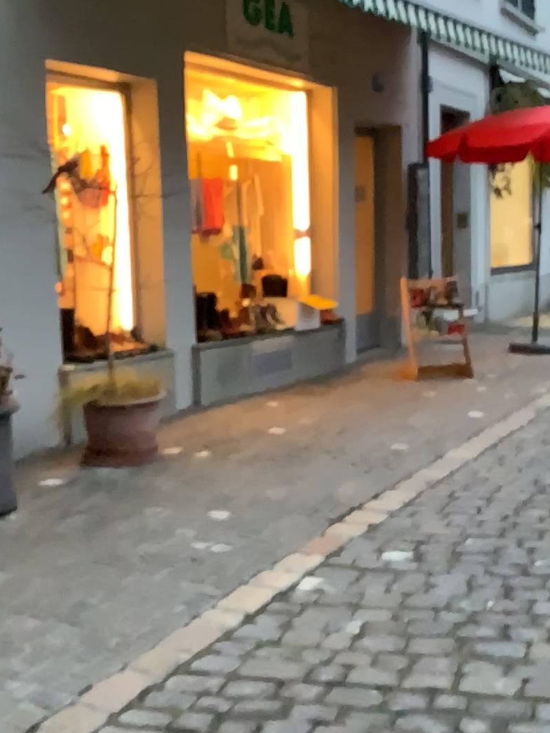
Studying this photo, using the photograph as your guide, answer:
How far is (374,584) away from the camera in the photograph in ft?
13.4

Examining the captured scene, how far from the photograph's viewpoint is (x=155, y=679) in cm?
334

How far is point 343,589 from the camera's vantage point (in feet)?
13.3

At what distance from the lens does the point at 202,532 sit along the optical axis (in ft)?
15.5

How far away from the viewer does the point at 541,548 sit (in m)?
4.37

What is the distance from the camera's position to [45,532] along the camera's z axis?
15.4 feet

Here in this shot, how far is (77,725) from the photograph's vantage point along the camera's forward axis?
3.04 metres
